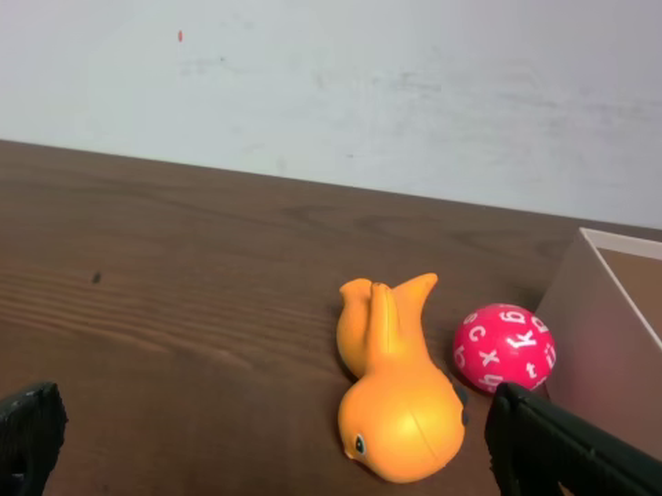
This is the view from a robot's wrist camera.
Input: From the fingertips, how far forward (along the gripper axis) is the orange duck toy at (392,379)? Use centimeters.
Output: 12.4 cm.
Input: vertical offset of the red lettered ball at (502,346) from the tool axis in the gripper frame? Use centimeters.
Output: Down: 12.1 cm.
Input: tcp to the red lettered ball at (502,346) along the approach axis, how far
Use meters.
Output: 0.173 m.
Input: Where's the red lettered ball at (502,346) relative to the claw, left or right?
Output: Right.
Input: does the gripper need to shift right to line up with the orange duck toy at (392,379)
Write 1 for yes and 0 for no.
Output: 1
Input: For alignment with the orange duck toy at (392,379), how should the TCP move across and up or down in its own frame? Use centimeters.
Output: Right: 7.1 cm; down: 10.5 cm.
